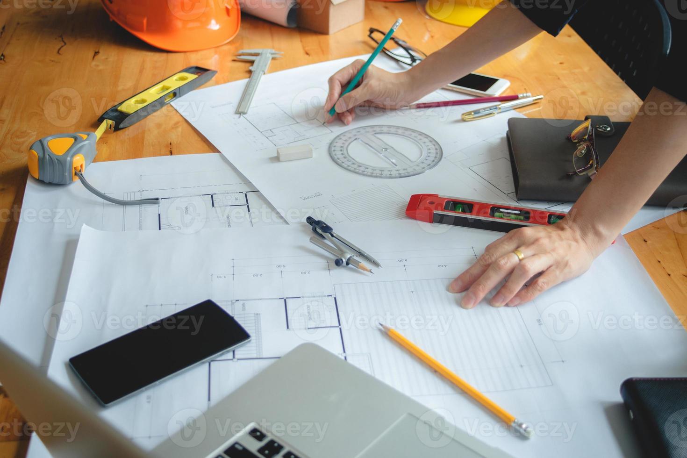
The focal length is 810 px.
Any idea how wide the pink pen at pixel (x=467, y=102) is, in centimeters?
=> 0.7 centimetres.
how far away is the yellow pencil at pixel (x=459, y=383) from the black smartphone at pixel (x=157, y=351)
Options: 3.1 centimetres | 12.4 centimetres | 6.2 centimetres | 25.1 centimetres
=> 25.1 centimetres
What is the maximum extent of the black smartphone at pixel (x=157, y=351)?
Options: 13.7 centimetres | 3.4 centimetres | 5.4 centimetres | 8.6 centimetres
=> 13.7 centimetres
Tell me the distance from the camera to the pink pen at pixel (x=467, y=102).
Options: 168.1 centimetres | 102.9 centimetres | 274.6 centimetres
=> 102.9 centimetres
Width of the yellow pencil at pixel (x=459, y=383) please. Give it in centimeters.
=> 0.7 centimetres.
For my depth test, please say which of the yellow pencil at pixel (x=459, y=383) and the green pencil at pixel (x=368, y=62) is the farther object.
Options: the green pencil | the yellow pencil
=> the green pencil
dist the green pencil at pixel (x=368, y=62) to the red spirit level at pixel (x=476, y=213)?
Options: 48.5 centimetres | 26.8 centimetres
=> 26.8 centimetres
